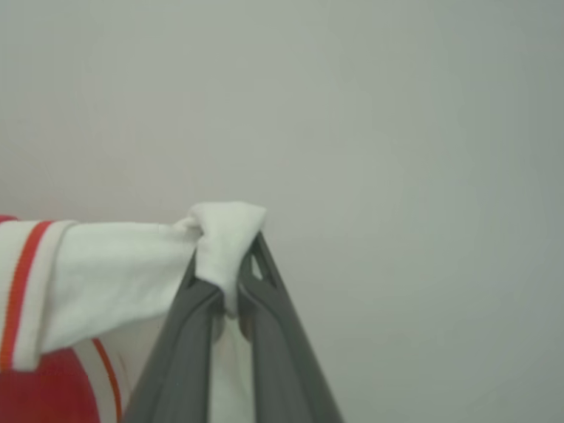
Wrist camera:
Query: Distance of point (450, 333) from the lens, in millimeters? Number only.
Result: 405
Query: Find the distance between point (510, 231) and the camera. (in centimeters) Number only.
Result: 39.4
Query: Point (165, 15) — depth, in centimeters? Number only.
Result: 32.2
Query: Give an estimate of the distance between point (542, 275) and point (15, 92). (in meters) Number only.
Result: 0.565
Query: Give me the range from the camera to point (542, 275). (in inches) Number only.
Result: 15.9
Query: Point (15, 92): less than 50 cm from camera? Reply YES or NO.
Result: YES
